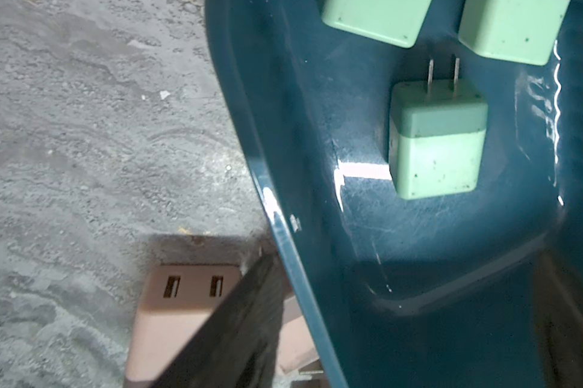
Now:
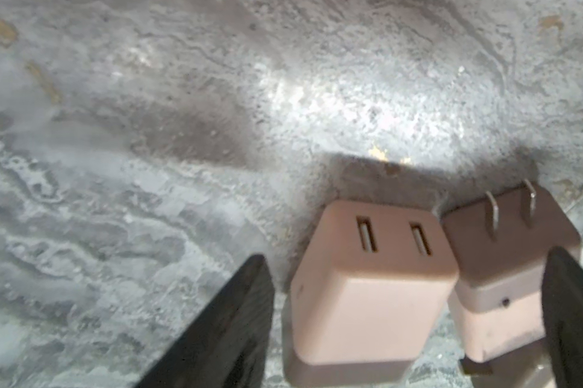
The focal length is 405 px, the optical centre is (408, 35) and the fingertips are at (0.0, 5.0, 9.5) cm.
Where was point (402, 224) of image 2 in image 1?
[205, 278]
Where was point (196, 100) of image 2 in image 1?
[46, 213]
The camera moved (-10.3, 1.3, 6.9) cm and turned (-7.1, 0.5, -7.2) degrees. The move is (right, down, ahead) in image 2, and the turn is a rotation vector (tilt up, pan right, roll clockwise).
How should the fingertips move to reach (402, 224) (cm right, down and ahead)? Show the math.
Match in image 1: (205, 278)
Lens distortion: small
Corrected for the turn = (205, 278) rotated by (7.1, -0.5, 7.2) degrees = (188, 190)
Disparity in x = 188 - 402 = -214 px
Pixels from centre = 188 - 408 = -220 px
Depth = (focal length × move right - pixels from centre × move ahead) / disparity = (405 × (-10.3) - (-220) × 6.9) / (-214) = (-4171.5 - (-1518)) / (-214) = -2653.5 / (-214) = 12.4 cm
Right of the camera ≈ -0.2 cm
Down from the camera ≈ 5.4 cm
Offset = (right, down, depth) - fingertips = (-0.2, 5.4, 12.4) - (0.0, 5.0, 9.5) = (-0.2, 0.4, 2.9) cm
Between the fingers? no
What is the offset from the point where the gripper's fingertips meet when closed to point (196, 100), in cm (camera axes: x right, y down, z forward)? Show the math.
Match in image 1: (46, 213)
Lens distortion: small
Corrected for the turn = (46, 213) rotated by (7.1, -0.5, 7.2) degrees = (38, 113)
Disparity in x = 38 - 196 = -158 px
Pixels from centre = 38 - 408 = -370 px
Depth = (focal length × move right - pixels from centre × move ahead) / disparity = (405 × (-10.3) - (-370) × 6.9) / (-158) = (-4171.5 - (-2553)) / (-158) = -1618.5 / (-158) = 10.2 cm
Right of the camera ≈ -5.3 cm
Down from the camera ≈ 1.5 cm
Offset = (right, down, depth) - fingertips = (-5.3, 1.5, 10.2) - (0.0, 5.0, 9.5) = (-5.3, -3.5, 0.7) cm
Between the fingers? no
